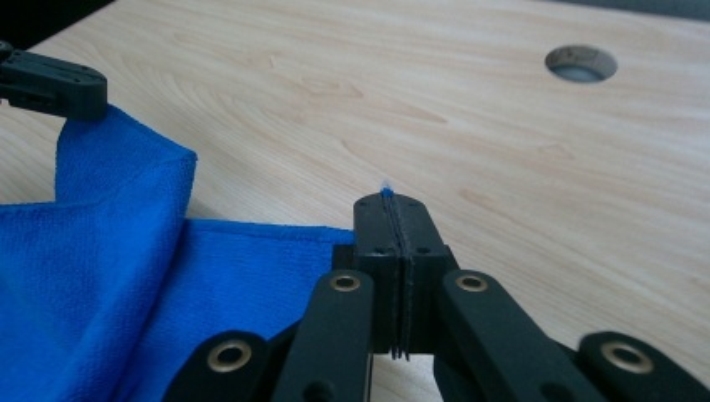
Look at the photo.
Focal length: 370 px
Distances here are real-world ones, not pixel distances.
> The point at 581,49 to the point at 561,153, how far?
Approximately 11.9 centimetres.
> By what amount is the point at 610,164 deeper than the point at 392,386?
5.4 centimetres, approximately.
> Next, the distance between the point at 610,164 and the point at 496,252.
Approximately 9.6 centimetres.
